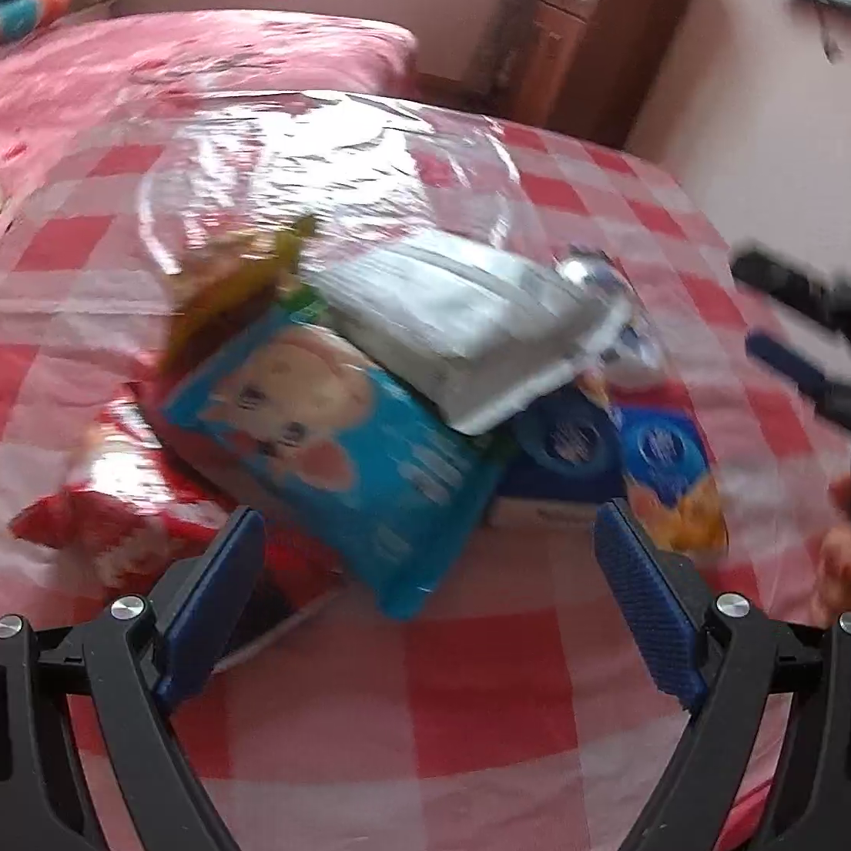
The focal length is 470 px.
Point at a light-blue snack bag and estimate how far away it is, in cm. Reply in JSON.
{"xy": [373, 476], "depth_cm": 14.0}
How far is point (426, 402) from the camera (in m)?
0.159
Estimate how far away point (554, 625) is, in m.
0.150
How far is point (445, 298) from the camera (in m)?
0.179
